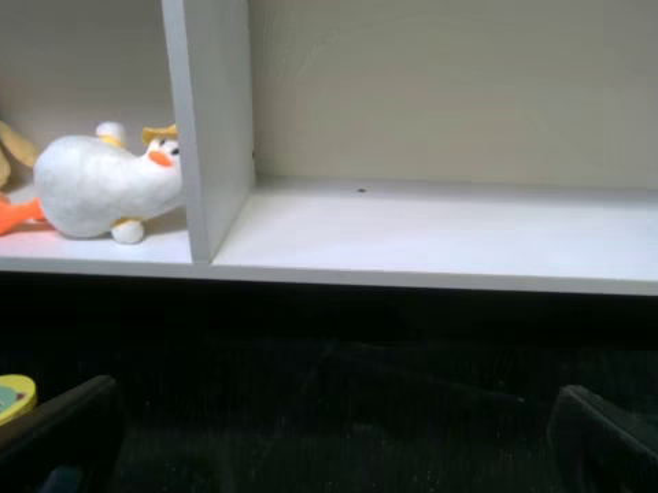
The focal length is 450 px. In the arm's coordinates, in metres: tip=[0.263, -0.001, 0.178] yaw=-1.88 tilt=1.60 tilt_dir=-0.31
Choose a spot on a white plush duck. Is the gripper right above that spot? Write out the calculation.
White plush duck: at (107, 189)
Going straight down, the gripper lands: below the picture
Error right in the picture ≈ -0.169 m
Error up in the picture ≈ 0.230 m
Picture right, in the arm's axes = (cos(yaw), sin(yaw)) = (cos(-1.88), sin(-1.88)) = (-0.304, -0.953)
Picture up, in the arm's axes = (-sin(yaw), cos(yaw)) = (0.953, -0.304)
Move = error right × picture right + error up × picture up = -0.169 × (-0.304, -0.953) + 0.230 × (0.953, -0.304) = (0.271, 0.091) m
New position = tip + move = (0.263, -0.001) + (0.271, 0.091) = (0.534, 0.090) m
Distance to move = √(0.271² + 0.091²) = 0.286 m
Lined up (within 0.02 m)? 0.286 ≥ 0.02, so no
